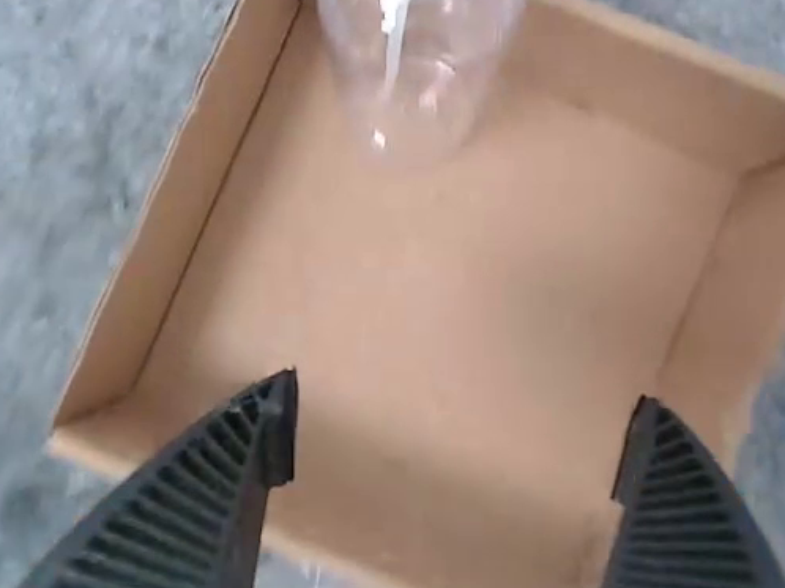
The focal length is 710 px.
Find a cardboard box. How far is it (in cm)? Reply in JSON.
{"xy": [476, 312], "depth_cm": 22.5}
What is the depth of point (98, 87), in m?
0.241
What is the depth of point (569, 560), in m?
0.219
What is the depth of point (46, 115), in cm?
24.0
